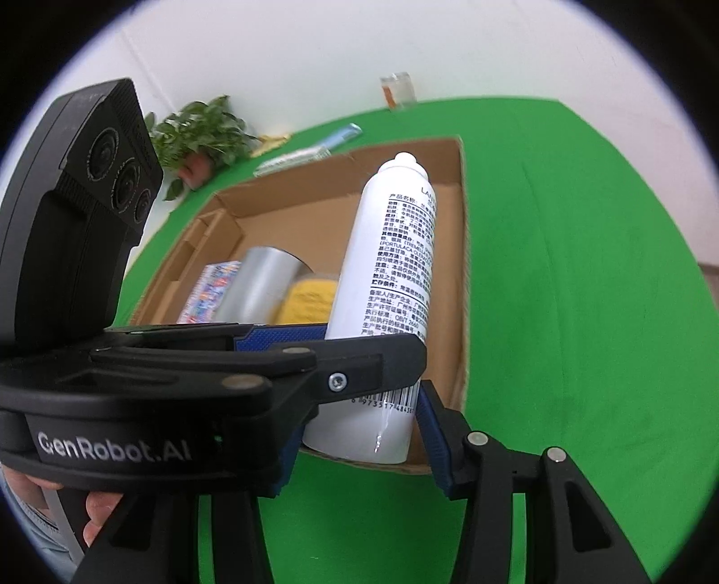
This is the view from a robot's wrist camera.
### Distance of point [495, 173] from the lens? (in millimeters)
312 mm

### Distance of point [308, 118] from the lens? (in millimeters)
734 mm

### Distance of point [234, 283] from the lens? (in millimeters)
220 mm

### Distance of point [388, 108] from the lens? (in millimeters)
652 mm

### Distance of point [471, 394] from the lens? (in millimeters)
189 mm

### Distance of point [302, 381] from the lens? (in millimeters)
64 mm

